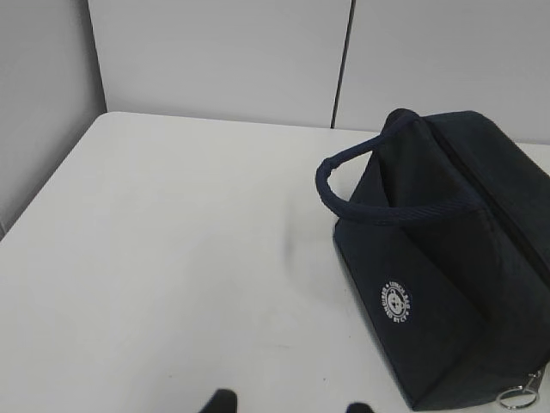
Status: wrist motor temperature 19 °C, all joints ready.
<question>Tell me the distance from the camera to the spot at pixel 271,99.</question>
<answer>618 millimeters</answer>
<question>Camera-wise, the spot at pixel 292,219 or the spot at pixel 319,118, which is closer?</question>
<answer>The spot at pixel 292,219</answer>
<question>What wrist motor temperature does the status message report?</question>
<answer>The wrist motor temperature is reported as 19 °C.</answer>
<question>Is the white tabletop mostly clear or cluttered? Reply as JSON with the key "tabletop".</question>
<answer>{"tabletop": "mostly clear"}</answer>
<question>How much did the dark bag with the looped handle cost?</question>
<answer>Can't tell from the photo</answer>
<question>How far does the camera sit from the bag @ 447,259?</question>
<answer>297 millimeters</answer>
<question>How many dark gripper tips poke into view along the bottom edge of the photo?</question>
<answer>Two</answer>
